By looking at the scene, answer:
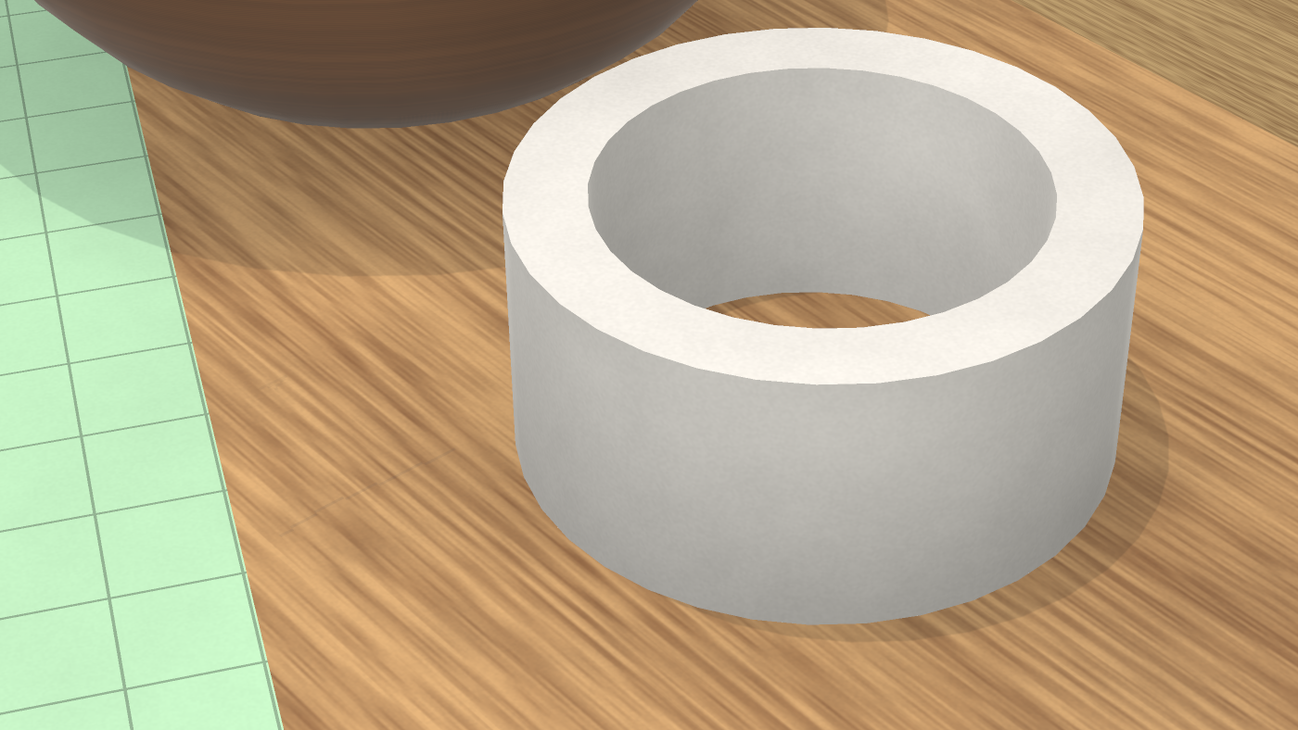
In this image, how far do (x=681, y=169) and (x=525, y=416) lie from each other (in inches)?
2.25

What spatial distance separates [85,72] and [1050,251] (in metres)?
0.23

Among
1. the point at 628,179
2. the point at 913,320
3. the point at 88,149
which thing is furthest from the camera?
the point at 88,149

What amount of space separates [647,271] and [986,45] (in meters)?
0.12

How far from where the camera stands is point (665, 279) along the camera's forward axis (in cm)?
47.7

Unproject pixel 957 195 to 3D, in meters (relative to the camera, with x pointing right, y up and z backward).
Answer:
(0.054, 0.030, -0.466)

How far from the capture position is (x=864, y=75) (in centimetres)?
46.2

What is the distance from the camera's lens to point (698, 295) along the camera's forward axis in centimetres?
48.5

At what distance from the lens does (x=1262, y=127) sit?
5.472 ft

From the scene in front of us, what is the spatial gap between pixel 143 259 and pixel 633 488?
132 millimetres

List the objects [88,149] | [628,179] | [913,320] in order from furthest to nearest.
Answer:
[88,149]
[628,179]
[913,320]

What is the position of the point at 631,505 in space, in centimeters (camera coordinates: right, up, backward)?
(-0.3, -2.2, -41.9)

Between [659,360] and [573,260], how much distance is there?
2.8 centimetres

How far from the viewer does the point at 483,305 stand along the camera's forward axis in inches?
19.26

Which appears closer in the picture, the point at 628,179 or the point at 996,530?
the point at 996,530

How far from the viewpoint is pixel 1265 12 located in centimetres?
178.1

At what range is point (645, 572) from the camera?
16.73 inches

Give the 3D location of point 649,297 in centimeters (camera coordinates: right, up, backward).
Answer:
(0.0, 1.0, -40.9)

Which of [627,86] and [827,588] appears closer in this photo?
[827,588]

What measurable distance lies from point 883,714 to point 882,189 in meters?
0.11

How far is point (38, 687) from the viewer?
41.1cm

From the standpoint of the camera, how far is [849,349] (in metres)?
0.40

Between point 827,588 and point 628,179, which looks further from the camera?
point 628,179
